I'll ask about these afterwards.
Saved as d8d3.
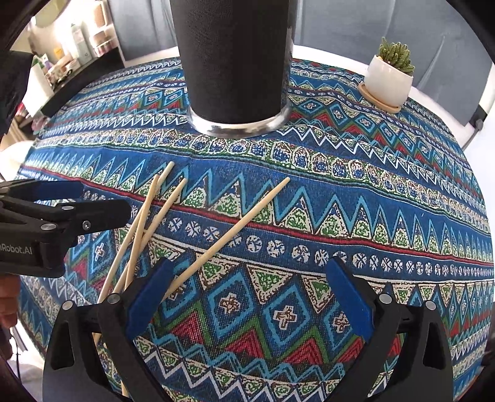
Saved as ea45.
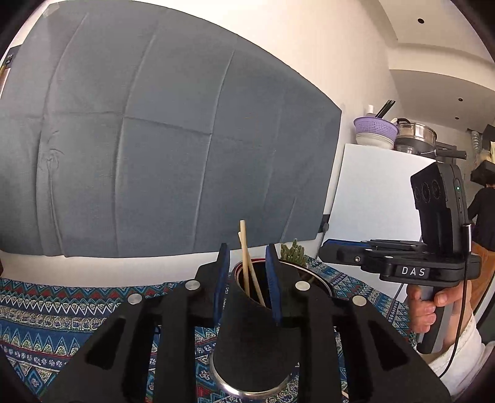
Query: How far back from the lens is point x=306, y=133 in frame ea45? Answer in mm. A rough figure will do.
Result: 620 millimeters
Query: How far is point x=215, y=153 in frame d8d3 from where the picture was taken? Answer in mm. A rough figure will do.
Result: 159 millimeters
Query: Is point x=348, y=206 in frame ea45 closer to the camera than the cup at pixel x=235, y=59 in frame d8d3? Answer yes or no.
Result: no
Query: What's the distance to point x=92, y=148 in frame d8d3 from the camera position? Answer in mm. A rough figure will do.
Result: 179 millimeters
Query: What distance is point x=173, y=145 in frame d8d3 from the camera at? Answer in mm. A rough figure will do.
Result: 165 millimeters
